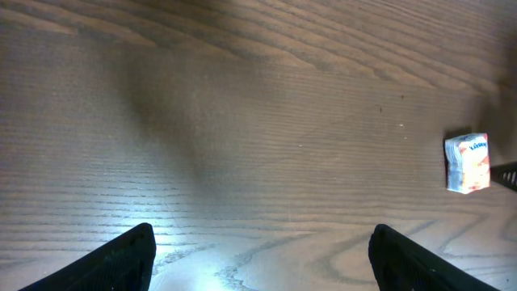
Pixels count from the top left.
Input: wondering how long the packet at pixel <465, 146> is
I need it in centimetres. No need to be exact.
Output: Taking its longest dimension, the packet at pixel <465, 146> measures about 8 cm.
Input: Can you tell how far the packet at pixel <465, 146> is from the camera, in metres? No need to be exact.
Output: The packet at pixel <465, 146> is at a depth of 0.34 m.
